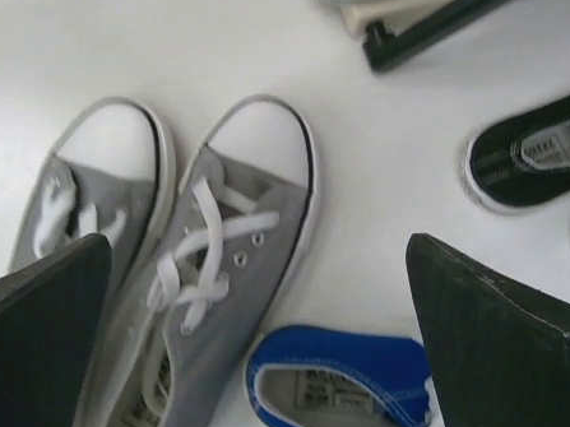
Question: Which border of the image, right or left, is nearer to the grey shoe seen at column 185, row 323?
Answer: Left

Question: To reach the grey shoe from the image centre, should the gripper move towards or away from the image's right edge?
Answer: Away from

